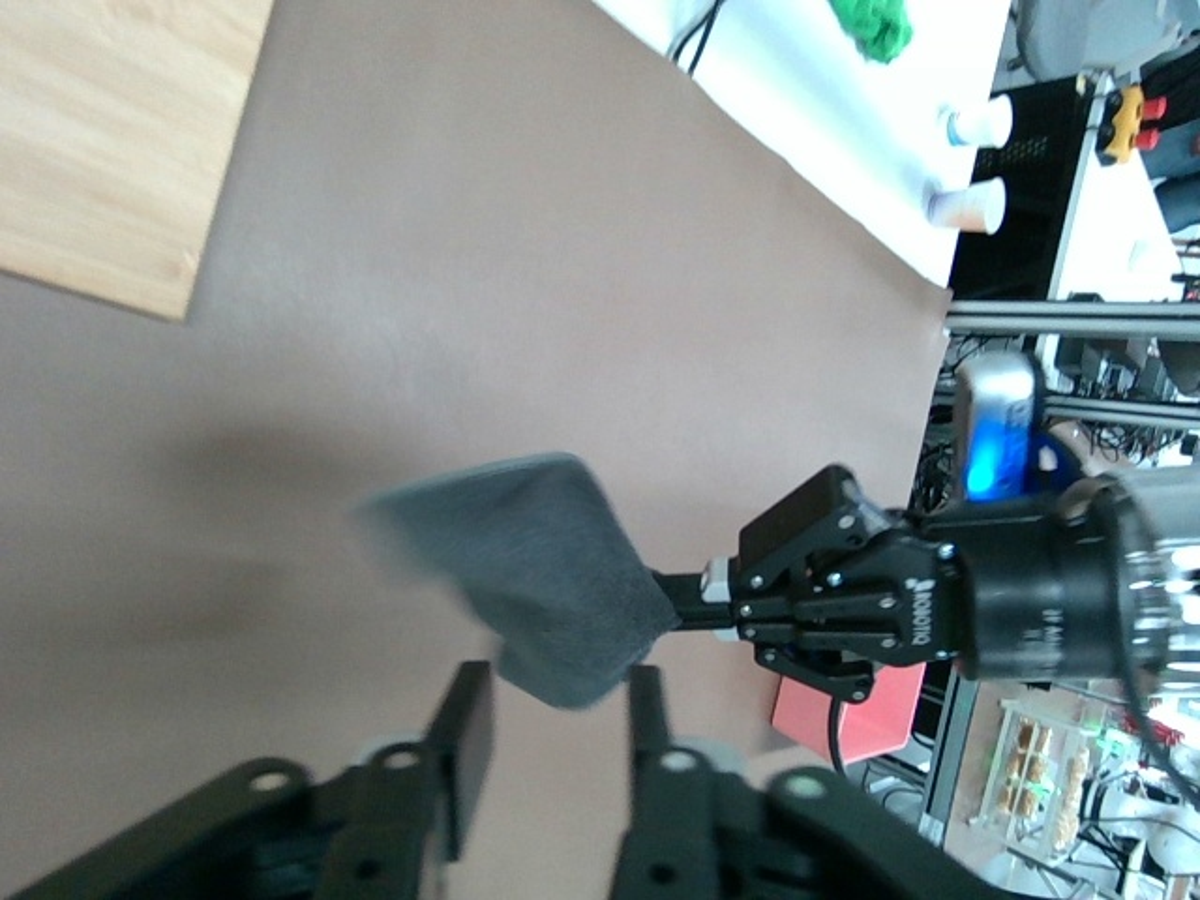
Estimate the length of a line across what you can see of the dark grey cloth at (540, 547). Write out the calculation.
Physical size ≈ 6.8 cm
Endpoints: (475, 612), (599, 490)
Size in the image = sqrt((599 - 475)^2 + (612 - 490)^2) = 174 px
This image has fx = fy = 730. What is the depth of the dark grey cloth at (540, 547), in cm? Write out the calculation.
Depth = focal length * physical size / size in the image = 730 * 6.8 / 174 = 28.5 cm
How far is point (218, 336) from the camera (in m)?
0.45
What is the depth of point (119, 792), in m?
0.45
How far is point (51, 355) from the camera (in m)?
0.39
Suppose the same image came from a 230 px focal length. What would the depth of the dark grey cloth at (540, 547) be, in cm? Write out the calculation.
Depth = focal length * physical size / size in the image = 230 * 6.8 / 174 = 9.0 cm
